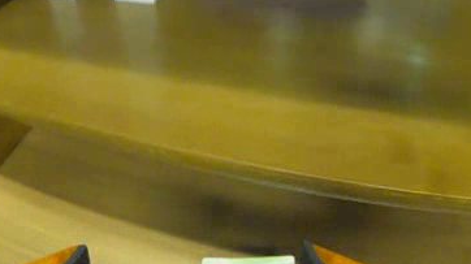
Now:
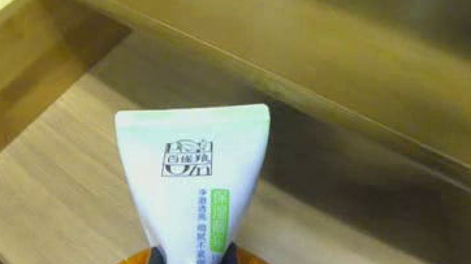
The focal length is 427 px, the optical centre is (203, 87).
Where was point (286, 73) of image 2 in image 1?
[170, 141]
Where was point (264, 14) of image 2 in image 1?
[141, 97]
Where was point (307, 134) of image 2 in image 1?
[205, 193]
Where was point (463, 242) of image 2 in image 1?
[374, 252]
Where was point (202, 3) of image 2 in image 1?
[88, 95]
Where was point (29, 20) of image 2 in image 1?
out of view
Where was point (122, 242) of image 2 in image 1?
out of view
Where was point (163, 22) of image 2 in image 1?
[59, 116]
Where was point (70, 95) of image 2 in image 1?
out of view
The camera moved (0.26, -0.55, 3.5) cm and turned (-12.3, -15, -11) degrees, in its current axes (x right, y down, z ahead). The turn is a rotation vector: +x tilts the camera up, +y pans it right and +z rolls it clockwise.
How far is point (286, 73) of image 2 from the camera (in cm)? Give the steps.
Match in image 1: (170, 141)
Lens distortion: too large to triangulate
Depth by eye ≈ 15.5 cm
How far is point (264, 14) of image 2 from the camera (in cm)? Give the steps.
Match in image 1: (141, 97)
Lens distortion: too large to triangulate
Depth by eye ≈ 17.9 cm
